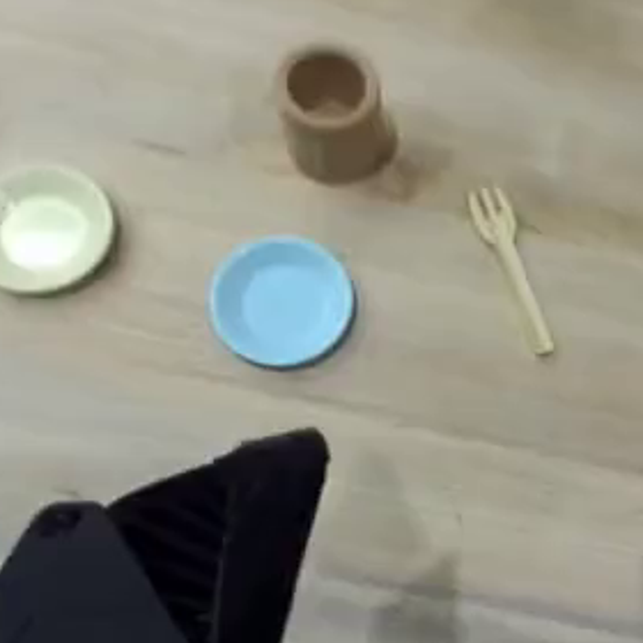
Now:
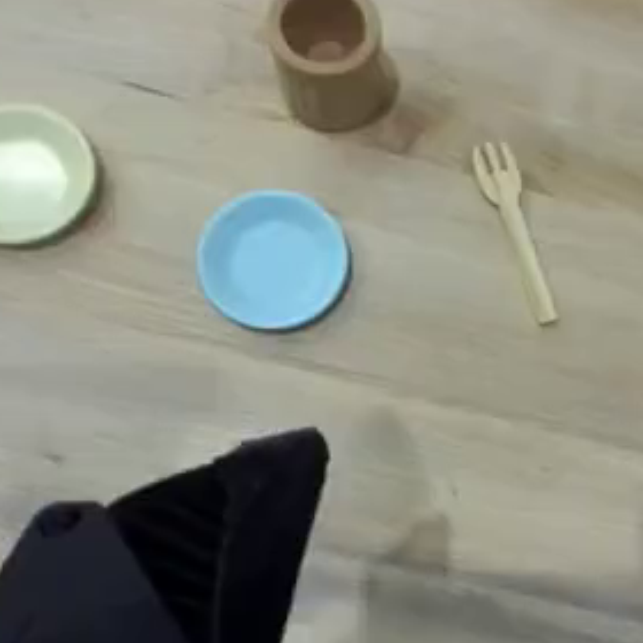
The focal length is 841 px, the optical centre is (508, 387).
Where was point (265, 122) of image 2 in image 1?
[273, 176]
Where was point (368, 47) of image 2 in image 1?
[369, 102]
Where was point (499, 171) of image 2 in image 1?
[494, 212]
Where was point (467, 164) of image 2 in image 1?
[464, 208]
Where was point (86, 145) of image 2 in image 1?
[104, 200]
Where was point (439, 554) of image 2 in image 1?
[445, 579]
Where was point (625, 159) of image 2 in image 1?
[613, 200]
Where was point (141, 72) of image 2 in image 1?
[156, 133]
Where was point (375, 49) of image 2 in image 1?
[376, 104]
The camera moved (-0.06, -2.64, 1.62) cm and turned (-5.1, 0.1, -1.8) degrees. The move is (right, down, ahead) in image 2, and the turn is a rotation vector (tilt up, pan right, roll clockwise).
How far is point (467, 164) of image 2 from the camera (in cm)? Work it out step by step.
Match in image 1: (464, 208)
Lens distortion: small
Without the rotation = (464, 208) rotated by (5.1, -0.1, 1.8) degrees = (468, 127)
Parallax in y = 127 - 164 = -37 px
Pixels from centre = 127 - 387 = -260 px
Depth = (focal length * move down - pixels from centre * move ahead) / parallax = (841 * (-2.64) - (-260) * 1.62) / (-37) = (-2220.24 - (-421.2)) / (-37) = -1799.04 / (-37) = 48.6 cm
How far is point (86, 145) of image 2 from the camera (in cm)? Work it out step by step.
Match in image 1: (104, 200)
Lens distortion: small
Without the rotation = (104, 200) rotated by (5.1, -0.1, 1.8) degrees = (99, 106)
Parallax in y = 106 - 145 = -39 px
Pixels from centre = 106 - 387 = -281 px
Depth = (focal length * move down - pixels from centre * move ahead) / parallax = (841 * (-2.64) - (-281) * 1.62) / (-39) = (-2220.24 - (-455.22)) / (-39) = -1765.02 / (-39) = 45.3 cm
